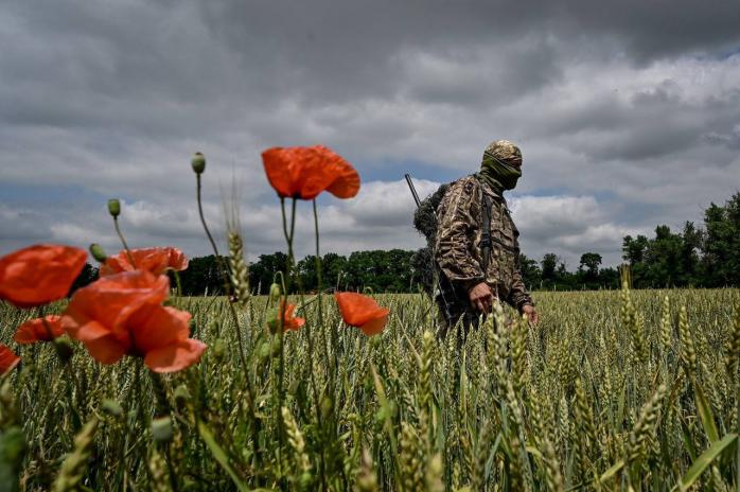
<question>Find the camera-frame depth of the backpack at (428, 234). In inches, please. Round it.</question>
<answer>115 in</answer>
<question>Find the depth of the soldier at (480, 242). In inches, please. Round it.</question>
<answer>101 in</answer>
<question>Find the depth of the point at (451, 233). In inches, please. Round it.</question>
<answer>96 in</answer>
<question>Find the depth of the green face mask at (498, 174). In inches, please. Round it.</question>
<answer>110 in</answer>
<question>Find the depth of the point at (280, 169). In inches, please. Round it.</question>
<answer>34 in</answer>
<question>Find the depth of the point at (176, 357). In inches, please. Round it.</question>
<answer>30 in</answer>
